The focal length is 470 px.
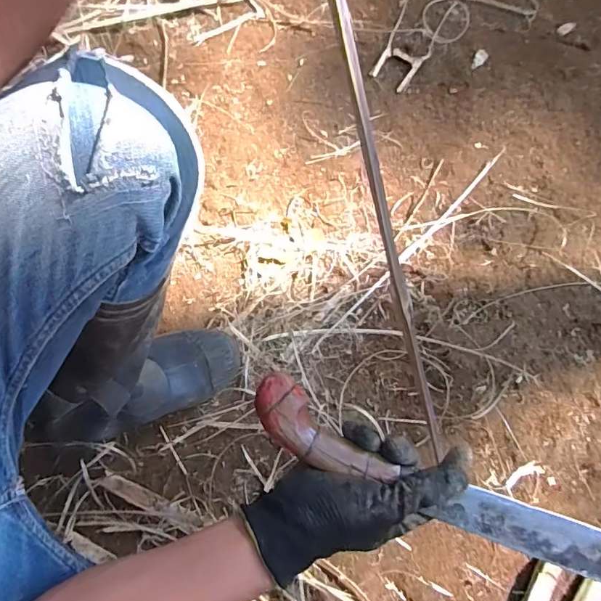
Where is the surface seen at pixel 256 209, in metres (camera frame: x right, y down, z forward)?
(-0.071, -0.138, 0.730)

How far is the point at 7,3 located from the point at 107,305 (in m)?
0.188

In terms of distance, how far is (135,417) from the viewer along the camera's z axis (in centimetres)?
53.5

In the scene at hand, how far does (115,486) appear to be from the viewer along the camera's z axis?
55.2 centimetres

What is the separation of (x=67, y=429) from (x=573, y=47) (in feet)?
3.454

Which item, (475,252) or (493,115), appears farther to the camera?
(493,115)

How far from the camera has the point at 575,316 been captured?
709 mm

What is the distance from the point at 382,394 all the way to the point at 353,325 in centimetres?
10.1

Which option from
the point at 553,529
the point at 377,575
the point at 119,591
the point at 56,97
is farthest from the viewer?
the point at 377,575

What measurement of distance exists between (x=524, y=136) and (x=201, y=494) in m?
0.751

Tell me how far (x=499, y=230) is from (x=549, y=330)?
0.168m

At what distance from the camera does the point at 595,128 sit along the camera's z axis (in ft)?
2.820

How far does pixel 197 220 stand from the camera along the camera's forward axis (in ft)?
2.368

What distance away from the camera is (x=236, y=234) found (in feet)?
2.321

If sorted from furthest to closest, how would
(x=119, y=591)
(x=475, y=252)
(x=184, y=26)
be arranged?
(x=184, y=26) → (x=475, y=252) → (x=119, y=591)

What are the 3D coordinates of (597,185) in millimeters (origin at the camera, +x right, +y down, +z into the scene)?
(458, -178, 809)

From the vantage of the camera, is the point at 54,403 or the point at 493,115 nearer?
the point at 54,403

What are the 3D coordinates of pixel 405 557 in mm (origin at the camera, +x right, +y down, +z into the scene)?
(123, 311, 579)

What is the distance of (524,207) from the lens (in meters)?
0.781

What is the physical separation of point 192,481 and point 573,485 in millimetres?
483

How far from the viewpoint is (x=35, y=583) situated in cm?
33.6

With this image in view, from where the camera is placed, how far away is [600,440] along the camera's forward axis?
66.3 centimetres

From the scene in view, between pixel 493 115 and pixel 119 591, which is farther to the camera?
pixel 493 115
